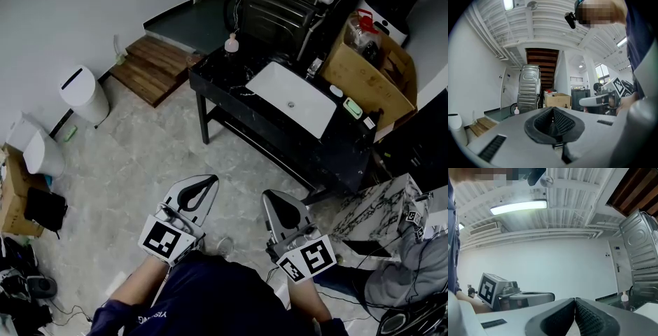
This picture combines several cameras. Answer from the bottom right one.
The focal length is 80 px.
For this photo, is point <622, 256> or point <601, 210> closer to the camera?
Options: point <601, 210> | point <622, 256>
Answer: point <601, 210>
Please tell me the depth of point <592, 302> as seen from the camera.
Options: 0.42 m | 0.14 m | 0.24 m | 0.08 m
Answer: 0.08 m
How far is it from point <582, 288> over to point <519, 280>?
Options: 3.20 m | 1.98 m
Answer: 1.98 m
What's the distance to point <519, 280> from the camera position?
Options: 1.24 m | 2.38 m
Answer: 2.38 m
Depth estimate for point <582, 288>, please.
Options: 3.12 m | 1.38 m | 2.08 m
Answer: 2.08 m
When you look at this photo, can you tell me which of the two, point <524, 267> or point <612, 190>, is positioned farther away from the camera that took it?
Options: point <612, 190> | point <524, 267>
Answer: point <524, 267>
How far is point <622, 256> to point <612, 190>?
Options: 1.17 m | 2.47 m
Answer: 2.47 m
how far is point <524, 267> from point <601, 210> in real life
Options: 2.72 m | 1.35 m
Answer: 2.72 m
